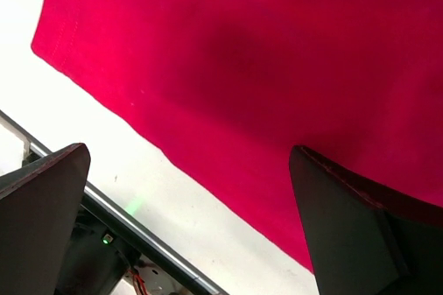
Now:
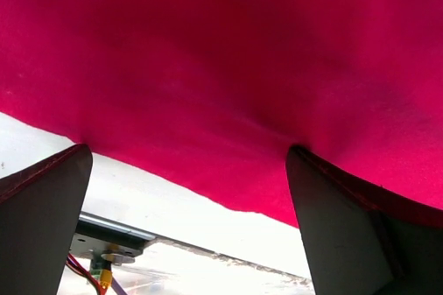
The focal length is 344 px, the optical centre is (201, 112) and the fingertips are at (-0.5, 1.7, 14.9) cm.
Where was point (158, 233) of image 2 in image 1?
[224, 289]
